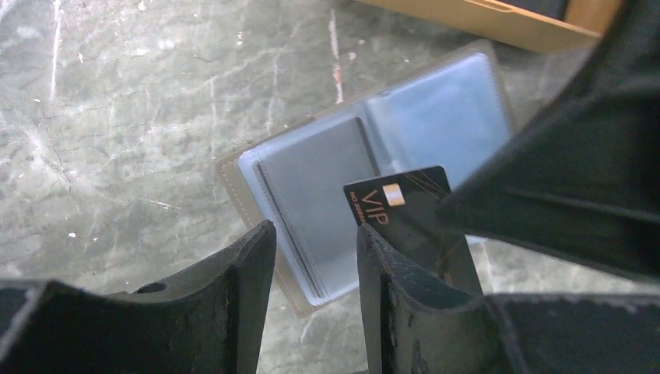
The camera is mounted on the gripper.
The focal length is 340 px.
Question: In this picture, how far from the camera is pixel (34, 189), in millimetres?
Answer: 167 mm

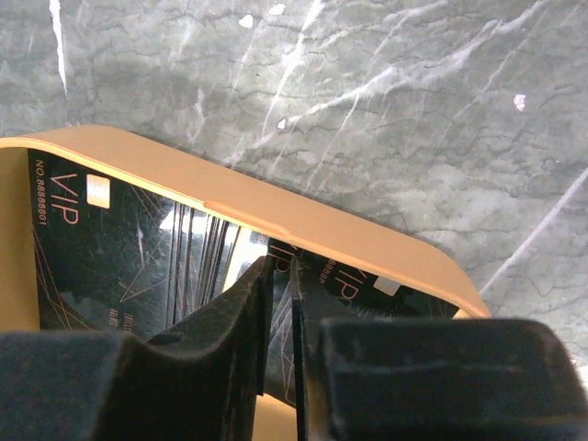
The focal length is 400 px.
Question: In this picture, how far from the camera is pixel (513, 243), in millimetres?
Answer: 146 mm

